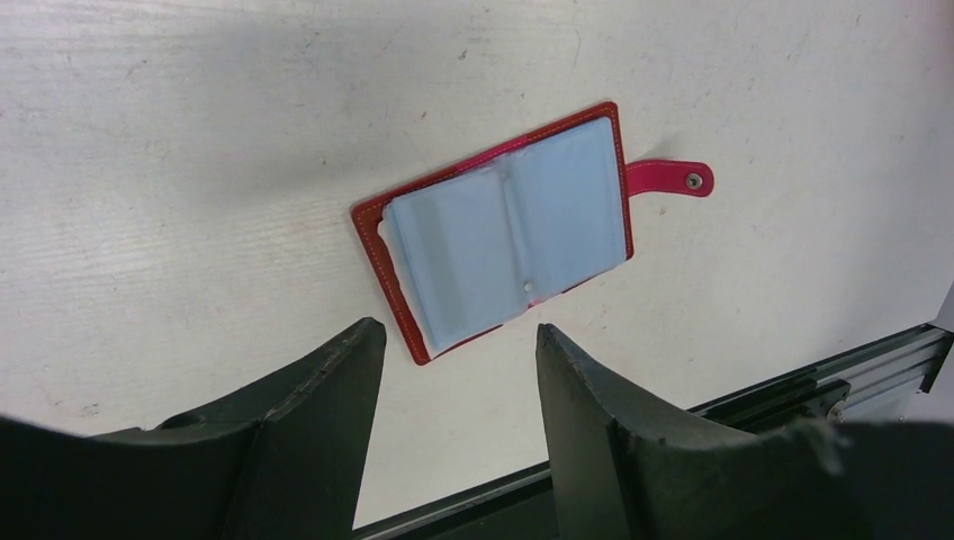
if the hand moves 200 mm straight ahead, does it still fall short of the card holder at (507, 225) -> No.
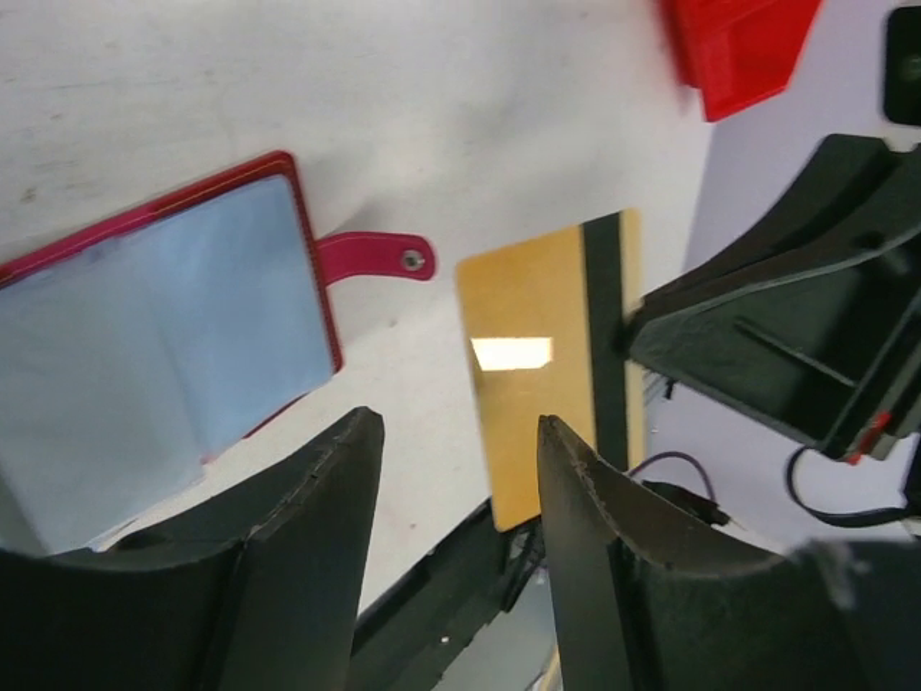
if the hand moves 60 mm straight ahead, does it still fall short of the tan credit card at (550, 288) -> No.
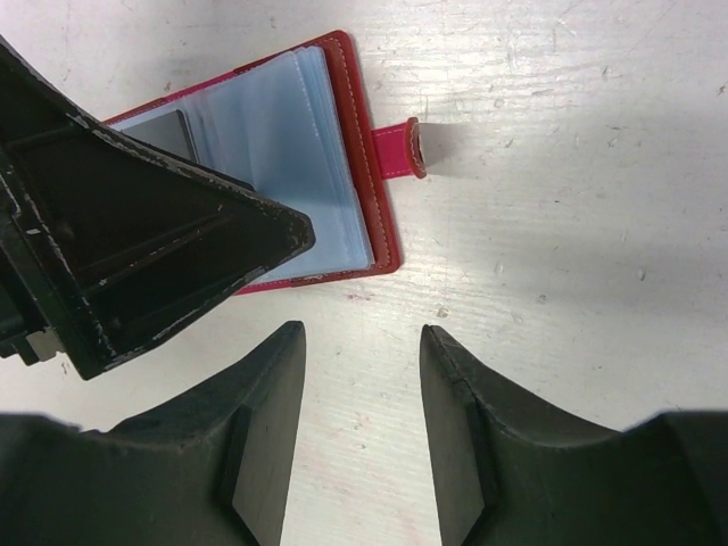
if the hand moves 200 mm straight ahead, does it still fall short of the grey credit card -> No.
